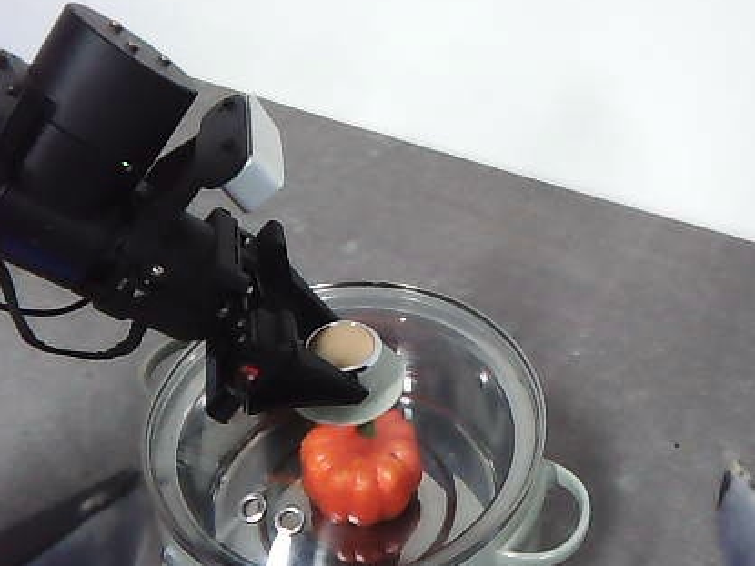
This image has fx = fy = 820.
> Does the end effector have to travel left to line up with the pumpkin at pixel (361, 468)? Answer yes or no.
yes
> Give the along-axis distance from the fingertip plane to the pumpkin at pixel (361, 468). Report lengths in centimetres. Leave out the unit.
32.6
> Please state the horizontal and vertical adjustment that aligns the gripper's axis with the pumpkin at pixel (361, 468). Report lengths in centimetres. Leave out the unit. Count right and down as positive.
[-4.5, 18.8]
